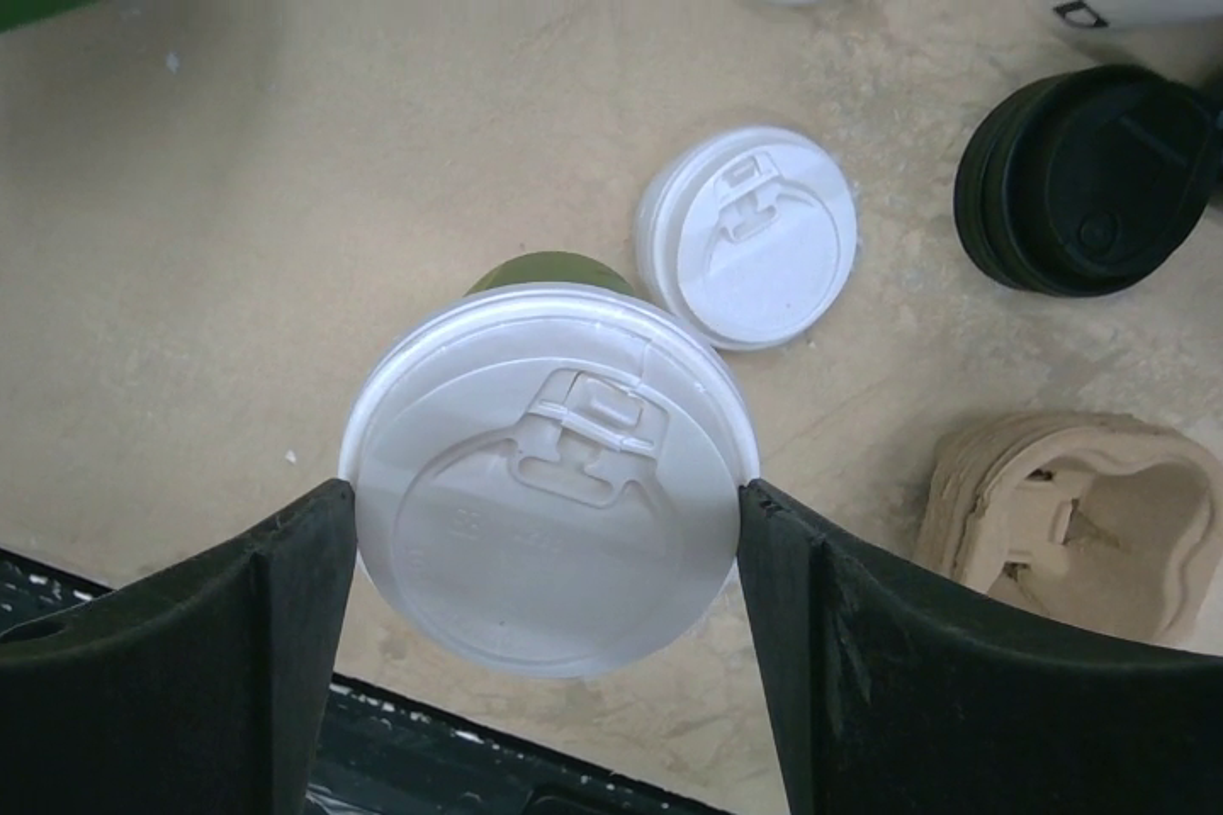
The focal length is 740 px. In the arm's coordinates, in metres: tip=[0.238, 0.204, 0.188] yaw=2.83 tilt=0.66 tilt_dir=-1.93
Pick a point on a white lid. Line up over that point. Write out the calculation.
White lid: at (748, 207)
Spot straight below the gripper: (545, 494)
Gap right in the picture: about 0.082 m
Gap up in the picture: about 0.062 m
Picture right, in the arm's axes = (cos(yaw), sin(yaw)) = (cos(2.83), sin(2.83)) = (-0.952, 0.307)
Picture up, in the arm's axes = (-sin(yaw), cos(yaw)) = (-0.307, -0.952)
Move = gap right * picture right + gap up * picture up = 0.082 * (-0.952, 0.307) + 0.062 * (-0.307, -0.952) = (-0.097, -0.034) m
Goal = tip + move = (0.238, 0.204) + (-0.097, -0.034) = (0.141, 0.170) m
Length of the move = sqrt((-0.097)^2 + (-0.034)^2) = 0.103 m
Already lined up (within 0.02 m)? 0.103 >= 0.02, so no
